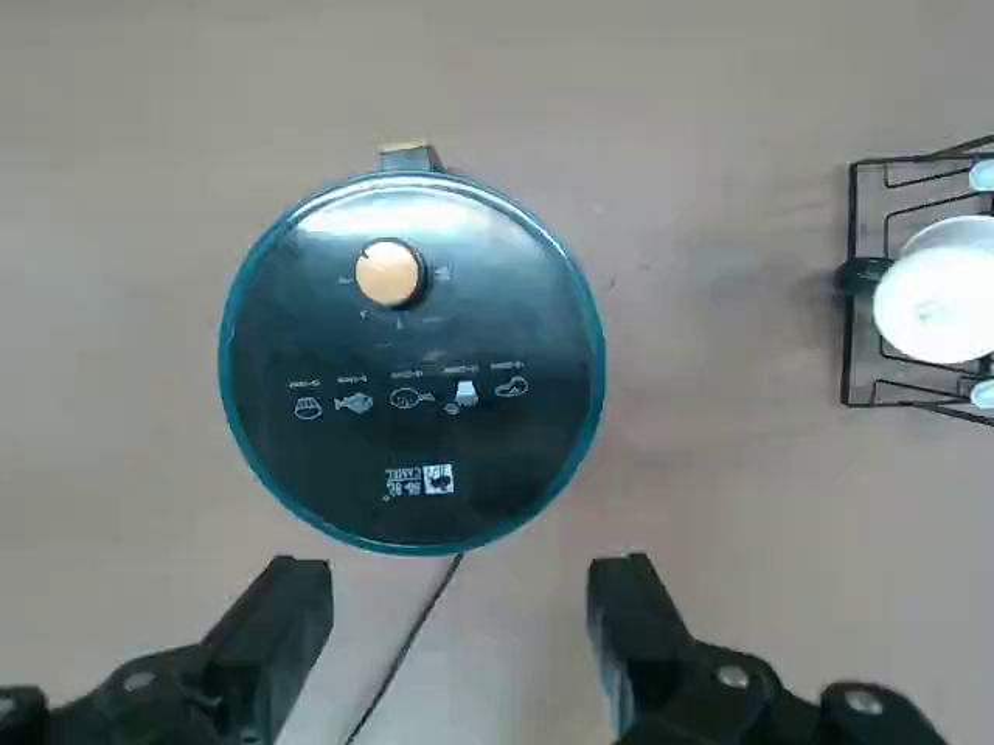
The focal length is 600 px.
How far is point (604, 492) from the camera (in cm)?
59.8
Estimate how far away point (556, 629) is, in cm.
62.2
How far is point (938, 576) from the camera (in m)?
0.600
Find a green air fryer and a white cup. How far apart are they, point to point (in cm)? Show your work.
Green air fryer: pixel (412, 363), depth: about 31.9 cm
White cup: pixel (937, 298), depth: about 42.8 cm
Offset in the image plane: about 36.4 cm
Depth offset = 42.8 - 31.9 = 10.9 cm
Straight-line distance = sqrt(offset in the image plane^2 + depth offset^2) = sqrt(36.4^2 + 10.9^2) = 38.0 cm
